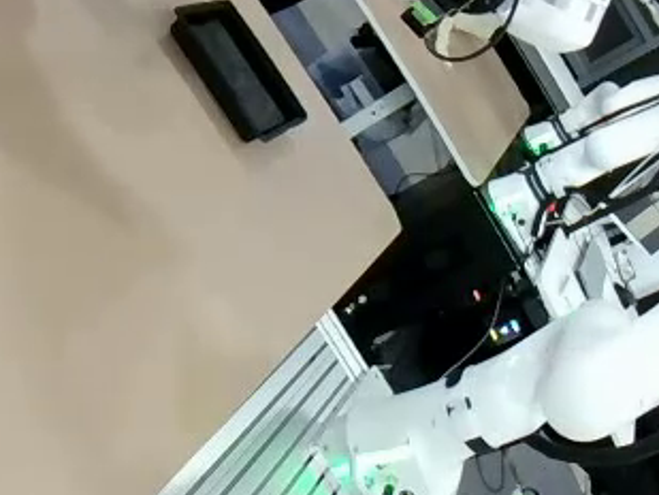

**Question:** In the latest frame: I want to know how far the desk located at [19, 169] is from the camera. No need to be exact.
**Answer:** roughly 595 millimetres

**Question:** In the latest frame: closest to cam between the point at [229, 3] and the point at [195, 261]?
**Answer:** the point at [195, 261]

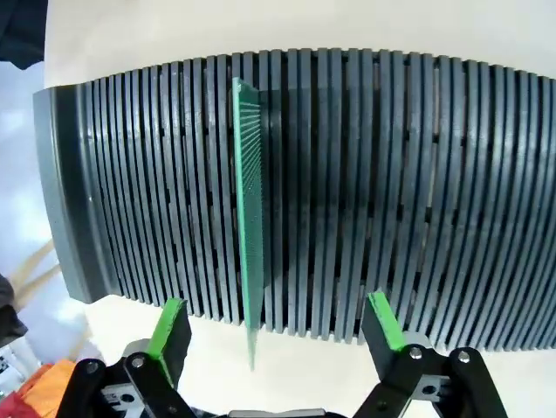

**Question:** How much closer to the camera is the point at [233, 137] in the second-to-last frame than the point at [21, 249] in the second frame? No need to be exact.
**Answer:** 1094 millimetres

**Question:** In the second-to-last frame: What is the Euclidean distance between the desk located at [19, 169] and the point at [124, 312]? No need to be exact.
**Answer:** roughly 147 millimetres

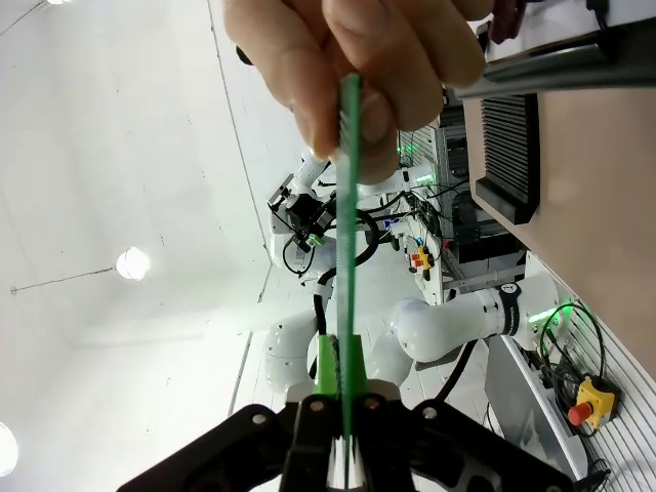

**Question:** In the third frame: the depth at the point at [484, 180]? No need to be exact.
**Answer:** roughly 682 millimetres

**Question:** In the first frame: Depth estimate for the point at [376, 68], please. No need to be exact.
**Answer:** roughly 2237 millimetres

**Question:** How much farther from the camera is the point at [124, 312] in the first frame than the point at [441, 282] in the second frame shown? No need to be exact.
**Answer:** 446 millimetres

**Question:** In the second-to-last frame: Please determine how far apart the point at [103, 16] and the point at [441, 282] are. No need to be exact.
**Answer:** roughly 315 millimetres

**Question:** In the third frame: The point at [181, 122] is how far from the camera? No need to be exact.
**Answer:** roughly 4433 millimetres

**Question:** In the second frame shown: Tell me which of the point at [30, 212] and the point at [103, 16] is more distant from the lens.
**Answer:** the point at [30, 212]

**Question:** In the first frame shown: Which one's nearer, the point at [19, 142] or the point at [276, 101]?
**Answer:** the point at [19, 142]

